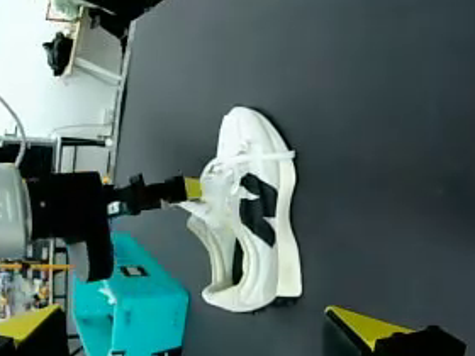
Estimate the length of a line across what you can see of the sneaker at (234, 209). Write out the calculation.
Actual span ≈ 13.2 cm
Opposite edges: (189, 212), (289, 206)
Apparent span = √((289 − 189)² + (212 − 206)²) = 100 px
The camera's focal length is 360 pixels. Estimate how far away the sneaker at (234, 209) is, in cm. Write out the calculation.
Distance from the camera = focal length × actual span ÷ apparent span = 360 × 13.2 ÷ 100 = 47.5 cm
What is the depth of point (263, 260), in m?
0.414
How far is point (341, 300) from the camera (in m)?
0.385
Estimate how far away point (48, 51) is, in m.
2.730
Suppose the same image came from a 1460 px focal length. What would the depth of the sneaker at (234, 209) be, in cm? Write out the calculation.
Distance from the camera = focal length × actual span ÷ apparent span = 1460 × 13.2 ÷ 100 = 192.7 cm
